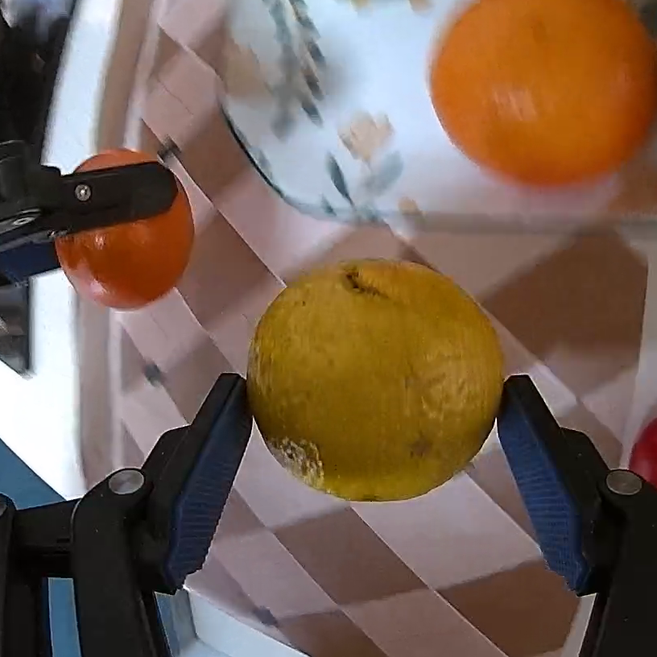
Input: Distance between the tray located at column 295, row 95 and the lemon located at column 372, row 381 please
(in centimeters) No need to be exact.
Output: 14 centimeters
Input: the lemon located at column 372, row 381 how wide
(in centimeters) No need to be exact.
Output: 5 centimeters
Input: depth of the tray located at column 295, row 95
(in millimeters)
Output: 189 millimeters
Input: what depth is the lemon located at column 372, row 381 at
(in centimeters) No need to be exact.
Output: 8 centimeters
